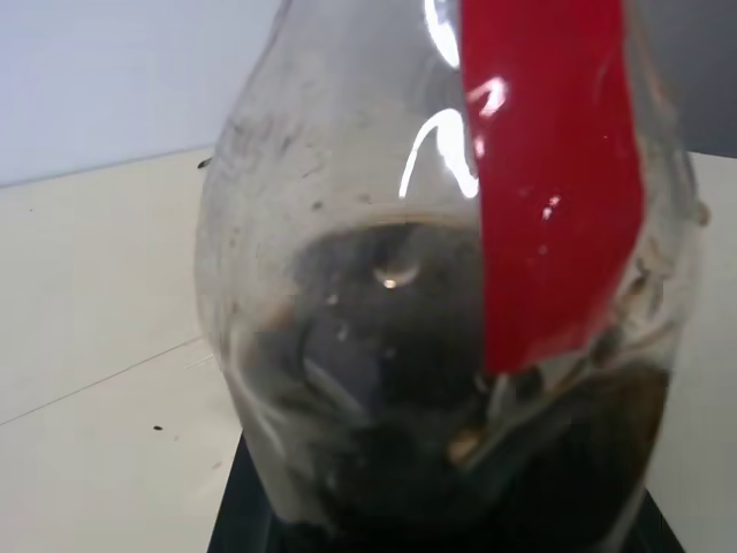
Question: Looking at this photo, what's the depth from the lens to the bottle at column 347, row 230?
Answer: Close to 7 inches.

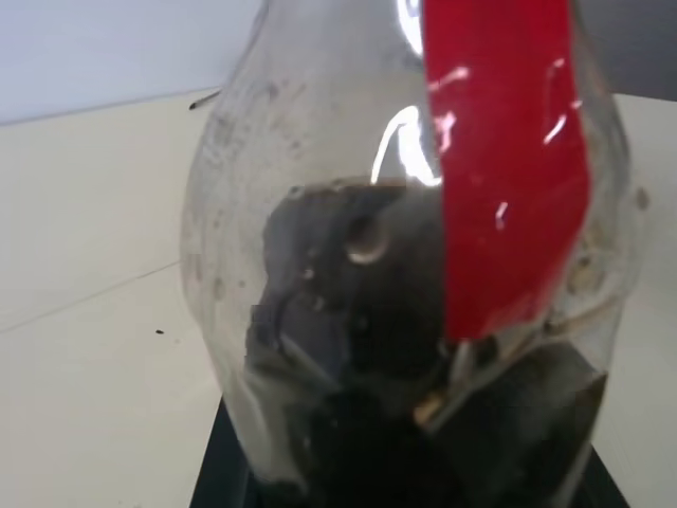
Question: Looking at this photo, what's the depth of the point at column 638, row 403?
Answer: Close to 6 inches.

